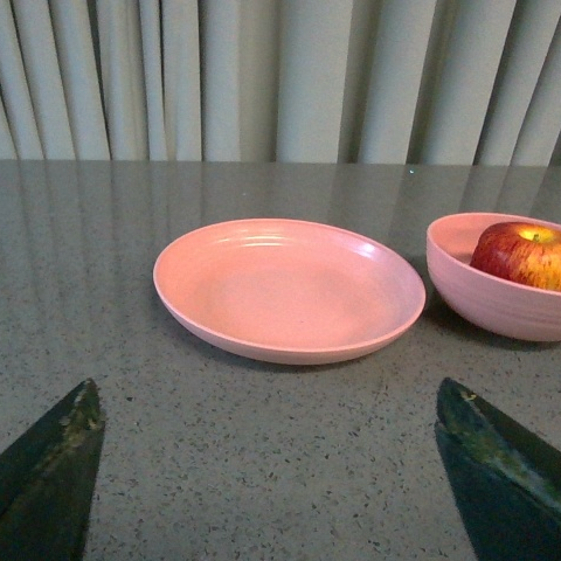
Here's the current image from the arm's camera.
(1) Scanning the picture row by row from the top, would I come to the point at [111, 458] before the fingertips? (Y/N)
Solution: N.
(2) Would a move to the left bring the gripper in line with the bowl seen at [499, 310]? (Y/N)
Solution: N.
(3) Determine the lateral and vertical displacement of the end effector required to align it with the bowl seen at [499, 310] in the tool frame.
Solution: 6.6 inches to the right, 3.5 inches down.
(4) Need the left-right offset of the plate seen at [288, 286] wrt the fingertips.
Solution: 1.9 inches to the right.
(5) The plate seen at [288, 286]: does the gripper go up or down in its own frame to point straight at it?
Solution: Down.
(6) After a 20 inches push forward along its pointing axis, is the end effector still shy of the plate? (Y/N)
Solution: N.
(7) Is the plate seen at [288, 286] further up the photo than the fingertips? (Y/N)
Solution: Y.
